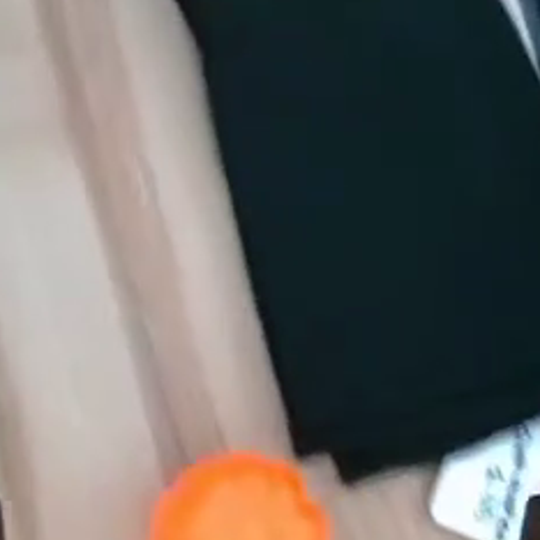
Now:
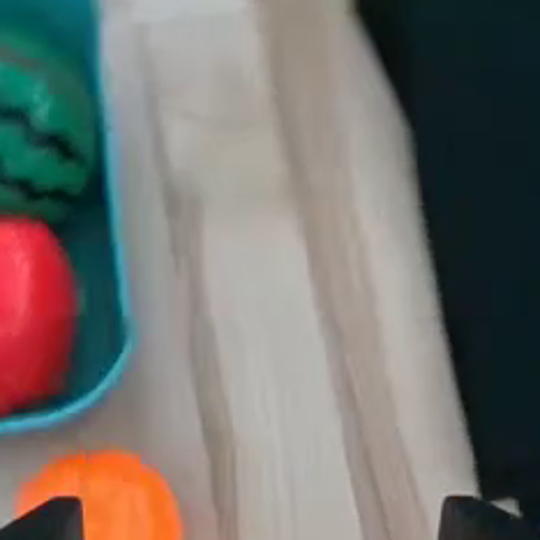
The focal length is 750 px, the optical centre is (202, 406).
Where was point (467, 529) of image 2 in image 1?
on the gripper
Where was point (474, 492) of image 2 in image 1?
[289, 451]
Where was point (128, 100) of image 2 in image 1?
out of view
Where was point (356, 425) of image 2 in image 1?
[160, 391]
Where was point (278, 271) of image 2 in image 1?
[59, 220]
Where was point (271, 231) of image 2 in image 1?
[47, 173]
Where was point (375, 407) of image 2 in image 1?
[179, 369]
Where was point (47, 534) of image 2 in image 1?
on the gripper
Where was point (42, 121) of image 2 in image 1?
out of view
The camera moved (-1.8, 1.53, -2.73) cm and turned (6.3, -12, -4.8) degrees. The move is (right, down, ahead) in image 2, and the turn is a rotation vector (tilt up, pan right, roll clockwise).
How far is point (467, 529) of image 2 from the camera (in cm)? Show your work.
In image 1: it moves with the camera, so can't triangulate
Depth: about 9.7 cm
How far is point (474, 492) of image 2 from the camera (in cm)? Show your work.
In image 1: (289, 451)
Lens distortion: small
Corrected for the turn = (289, 451) rotated by (-6.3, 12, 4.8) degrees = (449, 554)
Parallax in y = 554 - 492 = 62 px
Pixels from centre = 554 - 406 = 148 px
Depth = (focal length * move down - pixels from centre * move ahead) / parallax = (750 * 1.53 - 148 * (-2.73)) / 62 = (1147.5 - (-404.04)) / 62 = 1551.54 / 62 = 25.0 cm
